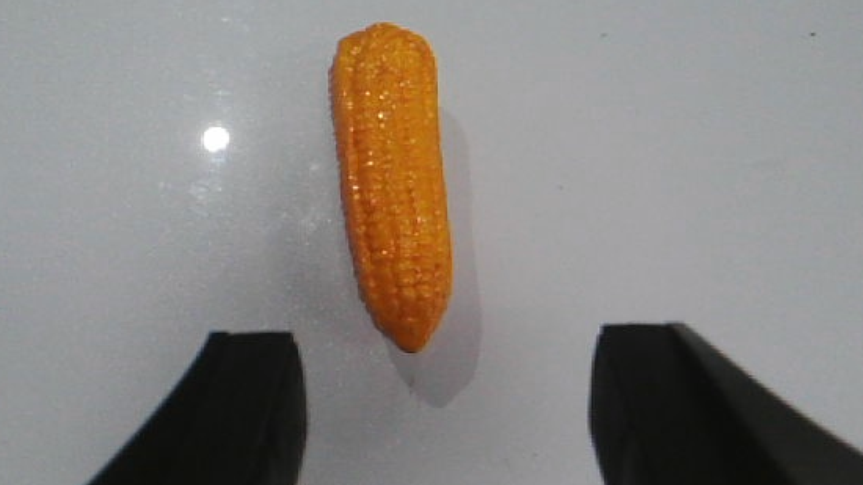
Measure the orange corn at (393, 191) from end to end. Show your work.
Physical size ~ 13.4 cm
Endpoints: (378, 24), (409, 352)
Size in pixels = sqrt((409 - 378)**2 + (352 - 24)**2) = 329 px
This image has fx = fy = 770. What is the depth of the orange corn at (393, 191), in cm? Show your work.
Distance from the camera = focal length * physical size / size in pixels = 770 * 13.4 / 329 = 31.4 cm
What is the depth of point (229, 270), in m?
0.319
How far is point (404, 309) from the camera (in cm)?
28.0
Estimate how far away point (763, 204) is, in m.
0.332
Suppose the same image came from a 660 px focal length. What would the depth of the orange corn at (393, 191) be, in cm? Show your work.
Distance from the camera = focal length * physical size / size in pixels = 660 * 13.4 / 329 = 26.9 cm
